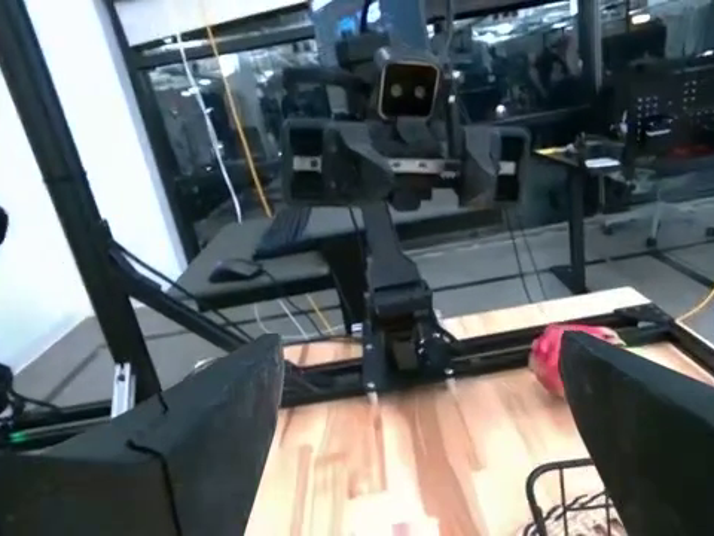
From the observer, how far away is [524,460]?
493 millimetres

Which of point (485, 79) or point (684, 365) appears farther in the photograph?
point (485, 79)

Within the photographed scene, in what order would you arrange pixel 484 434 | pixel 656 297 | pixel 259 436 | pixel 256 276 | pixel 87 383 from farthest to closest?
1. pixel 87 383
2. pixel 656 297
3. pixel 256 276
4. pixel 484 434
5. pixel 259 436

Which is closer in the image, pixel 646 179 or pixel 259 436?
pixel 259 436

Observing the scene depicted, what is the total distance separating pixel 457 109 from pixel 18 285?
3.239 m

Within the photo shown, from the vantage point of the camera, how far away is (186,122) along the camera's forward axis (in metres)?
3.601

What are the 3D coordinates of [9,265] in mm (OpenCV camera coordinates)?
(-1974, -12, 2817)

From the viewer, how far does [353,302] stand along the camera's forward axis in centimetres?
96.8

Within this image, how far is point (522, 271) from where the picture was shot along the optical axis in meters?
3.085

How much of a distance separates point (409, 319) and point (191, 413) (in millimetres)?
586

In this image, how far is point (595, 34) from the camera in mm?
3210

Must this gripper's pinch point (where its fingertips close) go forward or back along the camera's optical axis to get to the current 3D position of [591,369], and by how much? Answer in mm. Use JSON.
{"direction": "back", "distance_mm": 20}

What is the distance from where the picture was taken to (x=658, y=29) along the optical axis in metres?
3.228

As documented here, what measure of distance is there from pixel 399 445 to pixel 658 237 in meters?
3.362

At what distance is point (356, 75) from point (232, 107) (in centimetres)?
339.9

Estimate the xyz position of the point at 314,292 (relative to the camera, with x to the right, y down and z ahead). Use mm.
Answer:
(-88, 52, 1028)

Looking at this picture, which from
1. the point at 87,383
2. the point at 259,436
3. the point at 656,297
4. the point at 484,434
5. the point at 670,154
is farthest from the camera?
the point at 87,383

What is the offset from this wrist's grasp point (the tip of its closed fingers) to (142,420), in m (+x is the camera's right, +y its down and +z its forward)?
(-0.046, 0.002, -0.042)

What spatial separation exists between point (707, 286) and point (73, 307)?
12.573 feet

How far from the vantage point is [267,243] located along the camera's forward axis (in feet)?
3.912

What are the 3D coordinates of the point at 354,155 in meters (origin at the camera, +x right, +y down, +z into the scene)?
(-0.001, -0.077, 0.332)

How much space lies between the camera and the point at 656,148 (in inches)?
79.84

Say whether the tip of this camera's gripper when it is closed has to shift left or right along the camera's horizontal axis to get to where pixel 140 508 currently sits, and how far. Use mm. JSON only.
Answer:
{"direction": "left", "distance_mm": 41}

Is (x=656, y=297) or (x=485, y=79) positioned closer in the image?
(x=656, y=297)

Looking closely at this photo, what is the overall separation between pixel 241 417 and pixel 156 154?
12.643ft

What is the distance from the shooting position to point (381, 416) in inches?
23.98

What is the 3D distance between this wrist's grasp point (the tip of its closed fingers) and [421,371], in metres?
0.560
